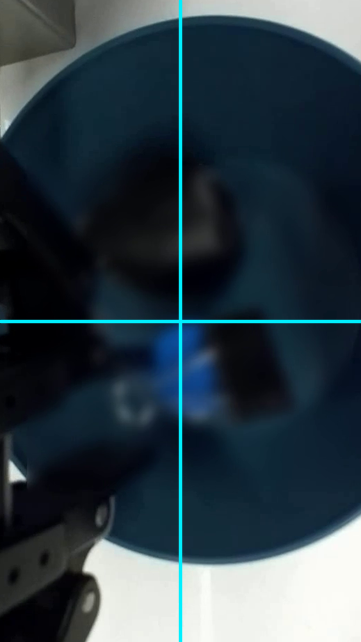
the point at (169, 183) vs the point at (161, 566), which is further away the point at (161, 566)
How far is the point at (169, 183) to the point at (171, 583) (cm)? 18.8 cm
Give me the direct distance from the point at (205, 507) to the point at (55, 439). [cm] 7.2 cm
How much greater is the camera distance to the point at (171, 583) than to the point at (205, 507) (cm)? 5.2 cm
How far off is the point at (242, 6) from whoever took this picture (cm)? 22.6 cm
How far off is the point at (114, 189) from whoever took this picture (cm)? 21.1 cm
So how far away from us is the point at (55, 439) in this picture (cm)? 22.3 cm
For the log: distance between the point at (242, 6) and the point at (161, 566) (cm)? 26.3 cm
